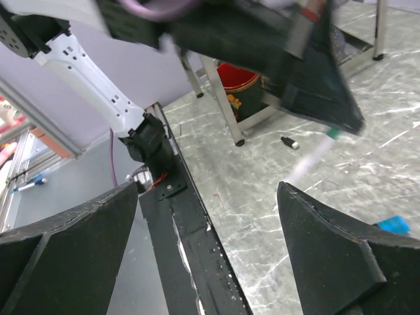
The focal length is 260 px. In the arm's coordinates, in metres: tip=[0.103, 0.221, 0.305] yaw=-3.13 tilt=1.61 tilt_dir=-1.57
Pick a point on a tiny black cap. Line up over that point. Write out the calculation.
Tiny black cap: pixel (286, 140)
Going straight down, the gripper lands at: (294, 304)
Error right in the image ≈ 0.044 m, after correcting for the viewing angle (in raw pixels, the point is left of the landing spot)
Error up in the image ≈ 0.300 m
Image right, in the arm's axes = (cos(yaw), sin(yaw)) = (cos(-3.13), sin(-3.13)) = (-1.000, -0.012)
Image up, in the arm's axes = (-sin(yaw), cos(yaw)) = (0.012, -1.000)
Move = error right * image right + error up * image up = 0.044 * (-1.000, -0.012) + 0.300 * (0.012, -1.000) = (-0.040, -0.301) m
New position = tip + move = (0.103, 0.221) + (-0.040, -0.301) = (0.063, -0.080) m
Distance to move = sqrt((-0.040)^2 + (-0.301)^2) = 0.304 m
Lined up to begin with (within 0.02 m)? 0.304 >= 0.02, so no
